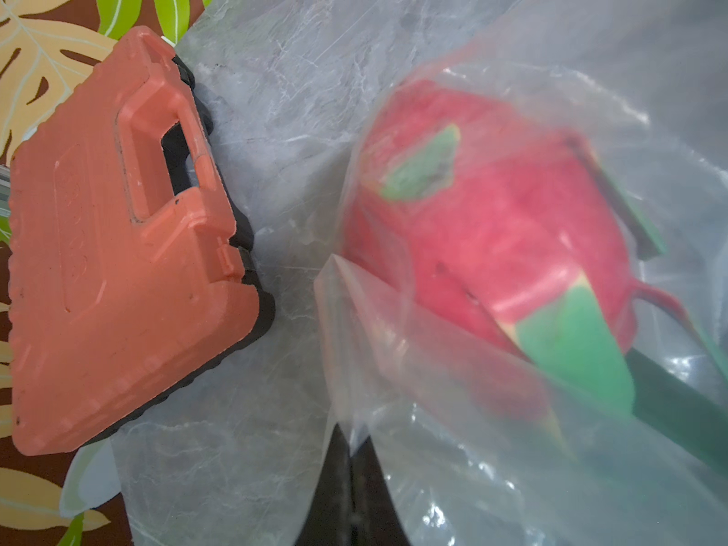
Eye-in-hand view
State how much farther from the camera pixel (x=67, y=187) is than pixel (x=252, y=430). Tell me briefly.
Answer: Close to 3.1 centimetres.
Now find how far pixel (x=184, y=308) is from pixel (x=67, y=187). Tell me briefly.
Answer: Roughly 17.0 centimetres in a straight line.
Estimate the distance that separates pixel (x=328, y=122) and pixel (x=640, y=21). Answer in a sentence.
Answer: It's about 18.3 centimetres.
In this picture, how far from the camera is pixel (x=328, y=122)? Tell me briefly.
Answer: Estimated at 22.8 centimetres.
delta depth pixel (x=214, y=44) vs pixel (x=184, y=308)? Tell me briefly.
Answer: Approximately 13.3 centimetres.
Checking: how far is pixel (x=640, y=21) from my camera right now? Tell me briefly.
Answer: Somewhere near 16.7 centimetres.
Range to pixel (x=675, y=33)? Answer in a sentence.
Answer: That's 16.1 centimetres.
